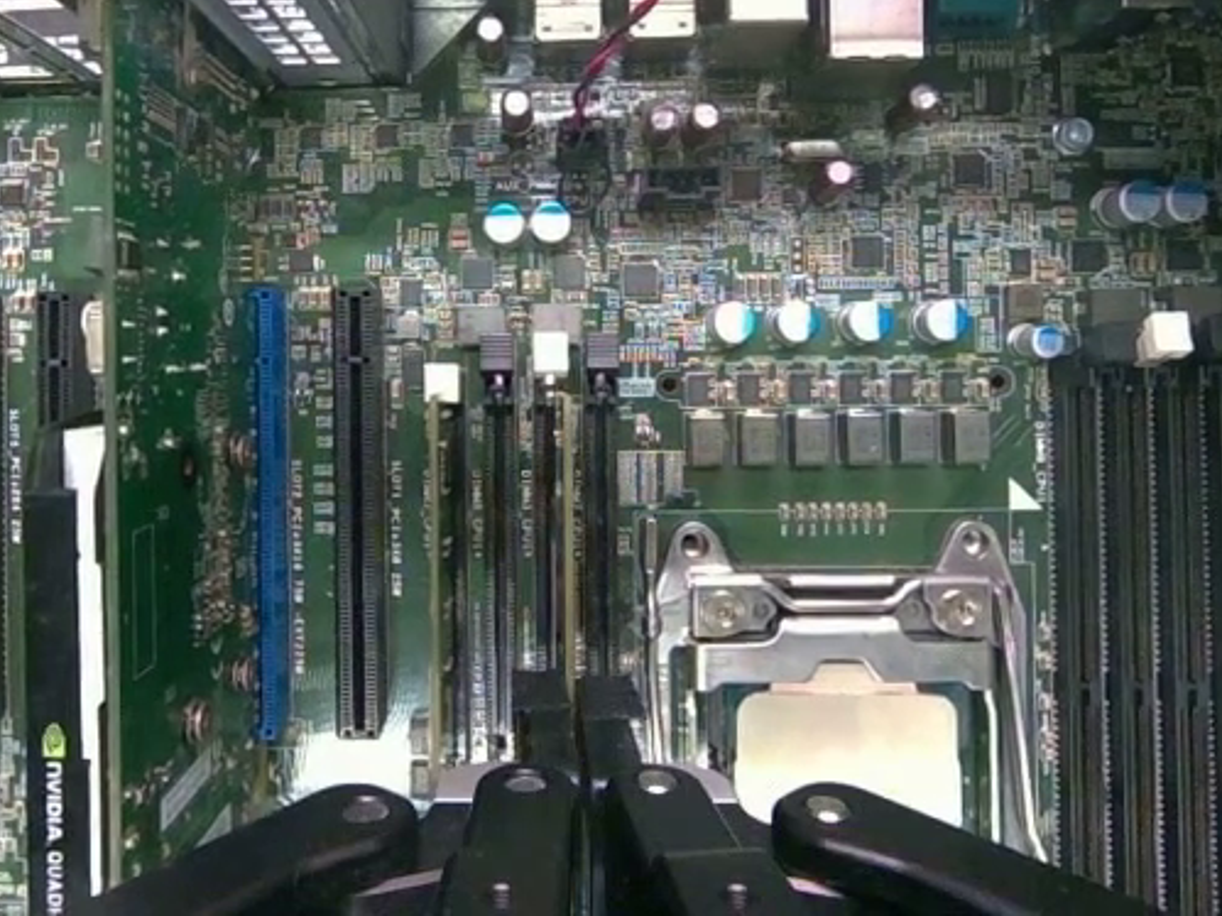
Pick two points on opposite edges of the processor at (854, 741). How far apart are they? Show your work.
Actual size ≈ 4.3 cm
Opposite edges: (739, 737), (959, 745)
Size in pixels = √((959 - 739)² + (745 - 737)²) = 220 px
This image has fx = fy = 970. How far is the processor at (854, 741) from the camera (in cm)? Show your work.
Distance from the camera = focal length · actual size / size in pixels = 970 · 4.3 / 220 = 19.0 cm
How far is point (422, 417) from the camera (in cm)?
20.0
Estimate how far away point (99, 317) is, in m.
0.195
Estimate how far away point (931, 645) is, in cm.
18.9
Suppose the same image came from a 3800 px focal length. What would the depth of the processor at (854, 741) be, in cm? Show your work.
Distance from the camera = focal length · actual size / size in pixels = 3800 · 4.3 / 220 = 74.3 cm
